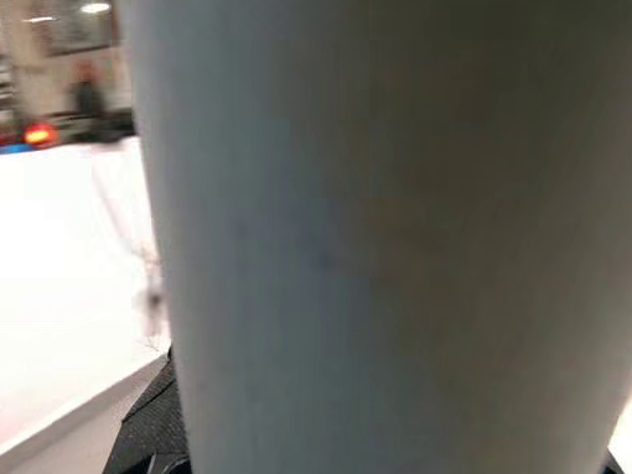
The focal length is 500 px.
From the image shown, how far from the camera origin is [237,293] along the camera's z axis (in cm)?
4.8

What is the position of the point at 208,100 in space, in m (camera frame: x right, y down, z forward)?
(-0.009, -0.012, 0.043)

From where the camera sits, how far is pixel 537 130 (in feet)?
0.130

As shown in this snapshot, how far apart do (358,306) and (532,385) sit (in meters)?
0.020

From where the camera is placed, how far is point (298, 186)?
0.140ft

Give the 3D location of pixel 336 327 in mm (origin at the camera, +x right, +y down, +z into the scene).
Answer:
(2, 9, 47)

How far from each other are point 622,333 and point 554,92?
1.06 inches

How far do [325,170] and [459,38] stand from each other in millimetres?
14

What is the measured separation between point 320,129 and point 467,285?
1.9 cm

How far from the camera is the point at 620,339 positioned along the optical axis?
5.1 cm

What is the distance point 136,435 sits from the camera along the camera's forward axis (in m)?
0.067

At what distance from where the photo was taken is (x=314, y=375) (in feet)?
0.162

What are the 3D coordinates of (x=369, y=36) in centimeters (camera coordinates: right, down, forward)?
(0.4, -1.5, 3.8)

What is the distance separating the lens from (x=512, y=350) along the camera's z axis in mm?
48

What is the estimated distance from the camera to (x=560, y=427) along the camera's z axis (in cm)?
5.4

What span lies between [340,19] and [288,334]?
2.8cm

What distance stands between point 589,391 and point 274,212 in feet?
0.125

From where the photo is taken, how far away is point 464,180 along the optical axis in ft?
0.134
